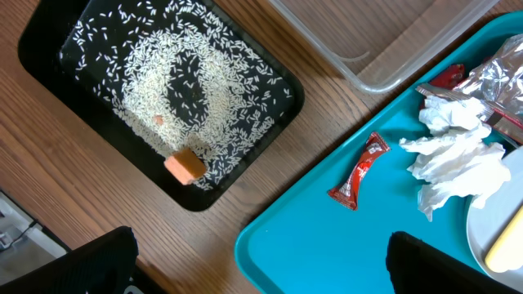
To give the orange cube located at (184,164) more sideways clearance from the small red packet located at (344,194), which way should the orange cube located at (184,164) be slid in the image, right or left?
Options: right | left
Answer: left
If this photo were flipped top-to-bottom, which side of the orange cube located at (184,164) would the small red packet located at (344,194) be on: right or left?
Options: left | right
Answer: right
